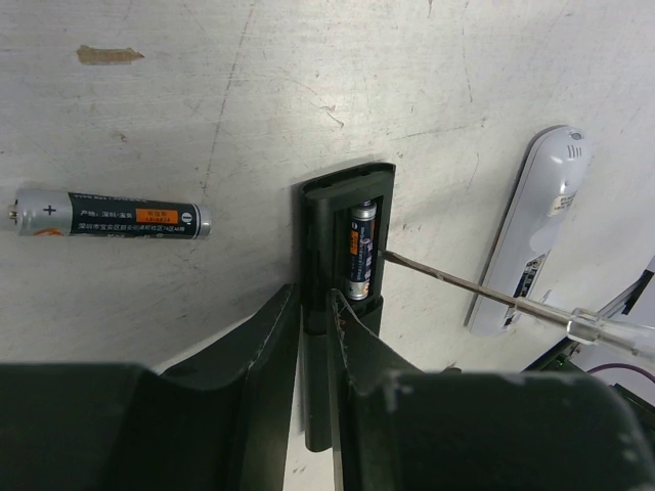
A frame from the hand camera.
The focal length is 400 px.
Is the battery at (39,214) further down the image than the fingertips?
no
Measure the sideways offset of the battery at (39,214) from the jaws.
left: 2.1 inches
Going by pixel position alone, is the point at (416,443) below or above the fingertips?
below
